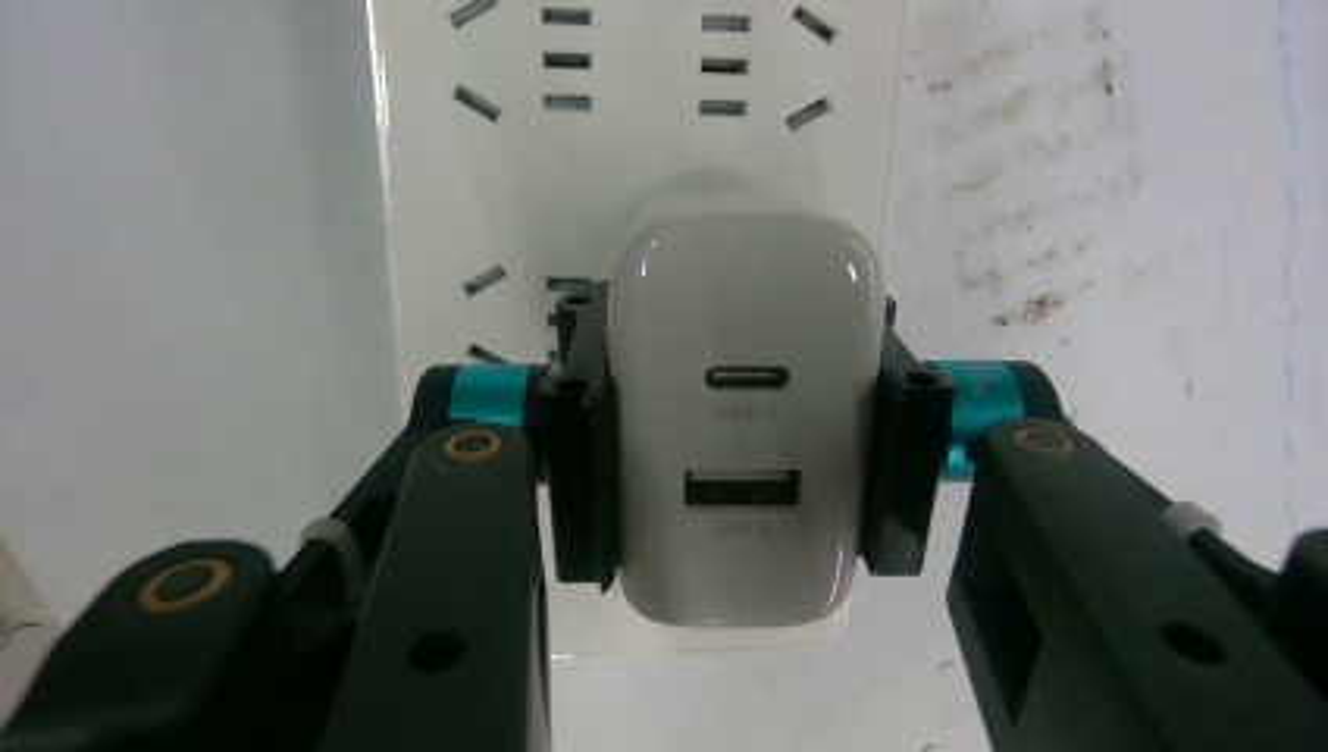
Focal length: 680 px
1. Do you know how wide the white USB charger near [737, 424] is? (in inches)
1.2 in
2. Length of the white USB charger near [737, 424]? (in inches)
2.2 in
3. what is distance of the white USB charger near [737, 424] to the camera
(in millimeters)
83 mm
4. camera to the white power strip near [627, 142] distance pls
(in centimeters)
11.1 cm
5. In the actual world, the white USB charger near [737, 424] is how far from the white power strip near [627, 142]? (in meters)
0.054 m
